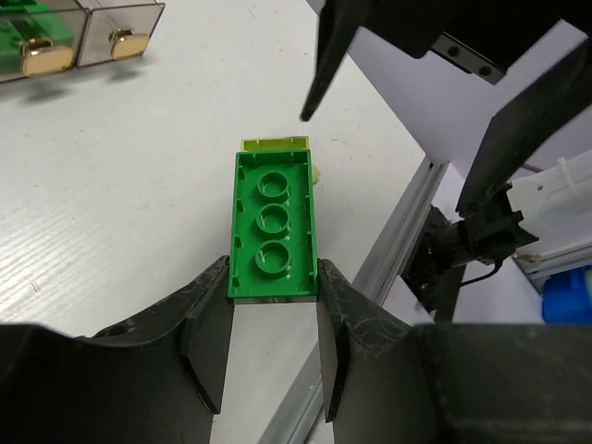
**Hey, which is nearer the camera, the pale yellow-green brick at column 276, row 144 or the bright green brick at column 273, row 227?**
The bright green brick.

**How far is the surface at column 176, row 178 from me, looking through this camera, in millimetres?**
About 348 mm.

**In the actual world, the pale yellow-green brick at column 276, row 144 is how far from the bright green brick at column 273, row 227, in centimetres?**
About 4.4 cm.

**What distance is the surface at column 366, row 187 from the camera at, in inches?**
About 21.4 in.

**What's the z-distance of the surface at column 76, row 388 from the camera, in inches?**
About 1.7 in.

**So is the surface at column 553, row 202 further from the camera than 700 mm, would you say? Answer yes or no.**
No.

